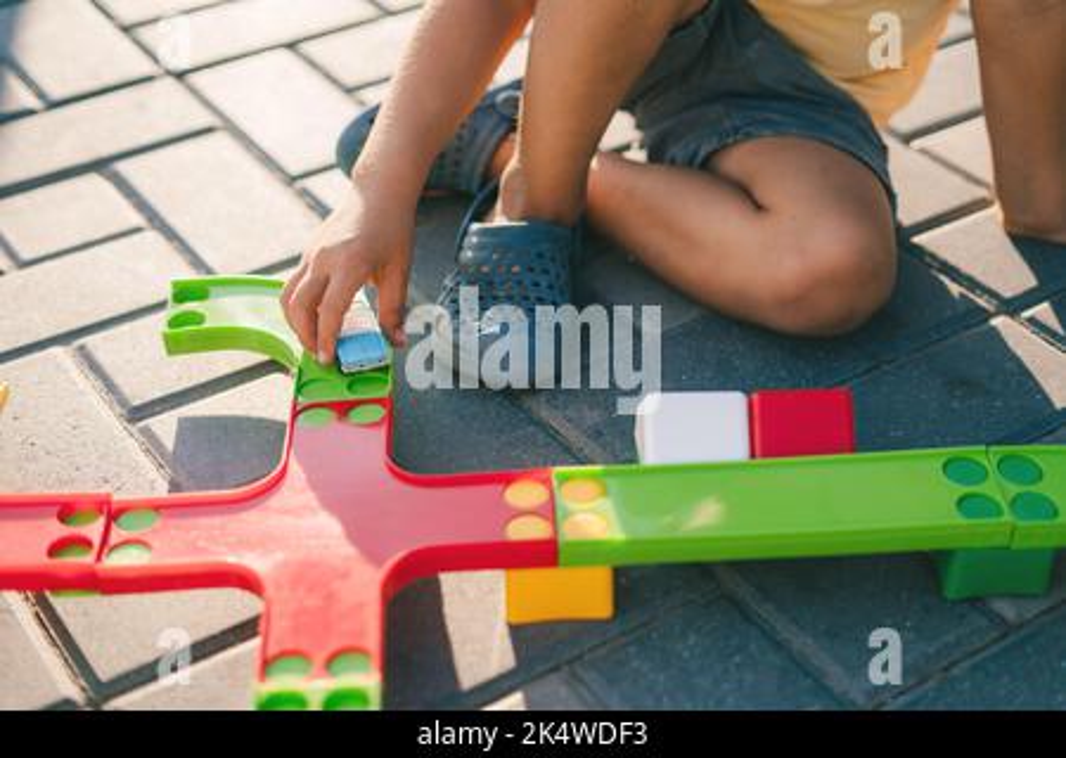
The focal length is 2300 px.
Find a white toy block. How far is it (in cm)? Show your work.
Pixel: (692, 427)
Opposite edges: (638, 429), (747, 425)
Size in the image = sqrt((747 - 638)^2 + (429 - 425)^2) = 109 px
Real size ≈ 6.2 cm
Depth = focal length * real size / size in the image = 2300 * 6.2 / 109 = 130.8 cm
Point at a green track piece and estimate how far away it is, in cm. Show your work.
Pixel: (778, 510)
Opposite edges: (560, 515), (1000, 500)
Size in the image = sqrt((1000 - 560)^2 + (515 - 500)^2) = 440 px
Real size ≈ 24.2 cm
Depth = focal length * real size / size in the image = 2300 * 24.2 / 440 = 126.5 cm
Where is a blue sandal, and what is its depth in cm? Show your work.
Pixel: (503, 283)
Opposite edges: (479, 382), (524, 221)
Size in the image = sqrt((524 - 479)^2 + (382 - 221)^2) = 167 px
Real size ≈ 10.8 cm
Depth = focal length * real size / size in the image = 2300 * 10.8 / 167 = 148.7 cm
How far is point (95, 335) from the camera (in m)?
1.519
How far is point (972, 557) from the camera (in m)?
1.275
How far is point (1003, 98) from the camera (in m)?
1.537
